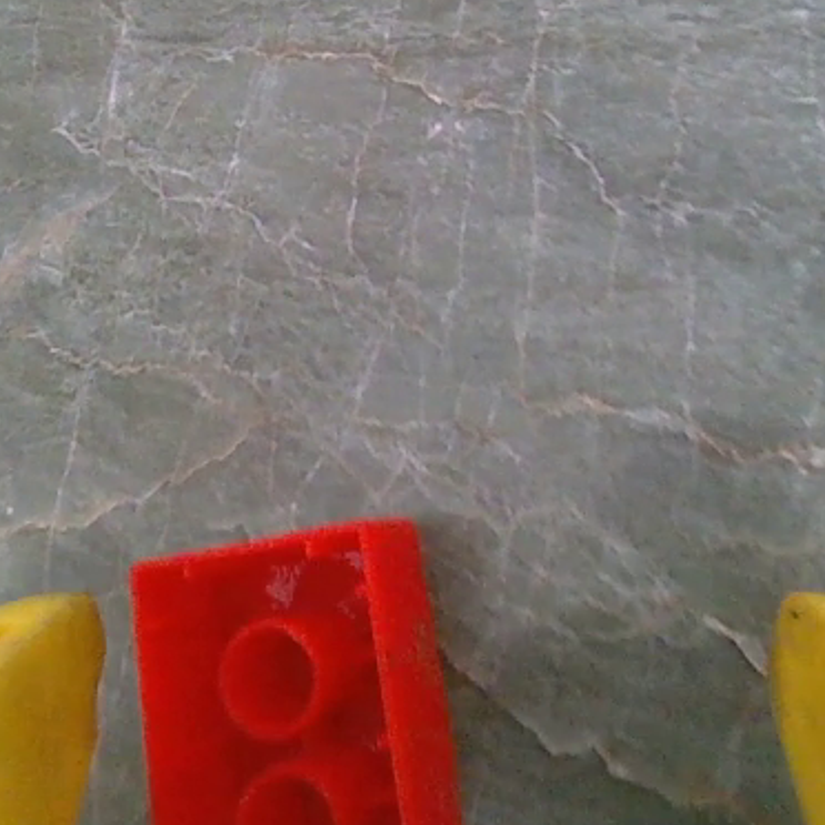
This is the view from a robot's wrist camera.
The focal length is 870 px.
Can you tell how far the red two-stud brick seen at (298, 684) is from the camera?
About 103 mm from the camera.
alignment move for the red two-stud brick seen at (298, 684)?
Move the gripper 17 mm left and 12 mm down.
